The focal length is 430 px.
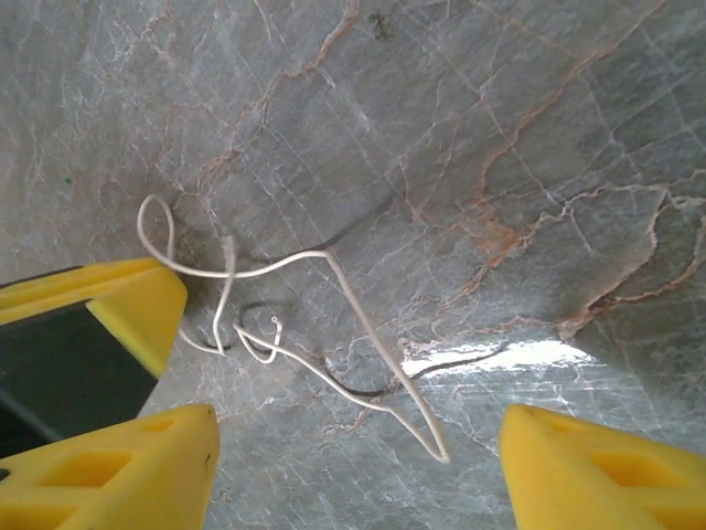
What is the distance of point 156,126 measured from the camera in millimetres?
168

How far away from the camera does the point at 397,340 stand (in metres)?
0.136

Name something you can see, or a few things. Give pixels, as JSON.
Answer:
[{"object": "white cable", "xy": [364, 320]}]

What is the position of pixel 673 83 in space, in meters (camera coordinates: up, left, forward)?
(0.034, -0.061, 0.082)

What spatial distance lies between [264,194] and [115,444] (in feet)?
0.306

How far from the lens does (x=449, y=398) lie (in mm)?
132

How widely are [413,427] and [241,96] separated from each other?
12.3 cm

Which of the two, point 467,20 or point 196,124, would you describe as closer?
point 467,20

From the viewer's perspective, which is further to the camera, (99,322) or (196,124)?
(196,124)

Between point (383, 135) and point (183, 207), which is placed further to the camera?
point (183, 207)

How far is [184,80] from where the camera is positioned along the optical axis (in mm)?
152

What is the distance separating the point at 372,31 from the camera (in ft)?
0.363

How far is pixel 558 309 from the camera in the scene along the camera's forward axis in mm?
106

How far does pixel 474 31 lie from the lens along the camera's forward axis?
0.098m

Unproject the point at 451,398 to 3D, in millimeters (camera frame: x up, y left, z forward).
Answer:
(-42, -29, 131)

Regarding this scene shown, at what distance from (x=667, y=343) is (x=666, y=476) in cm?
4.0

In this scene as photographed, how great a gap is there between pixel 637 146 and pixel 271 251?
112mm

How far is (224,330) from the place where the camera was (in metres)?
0.184
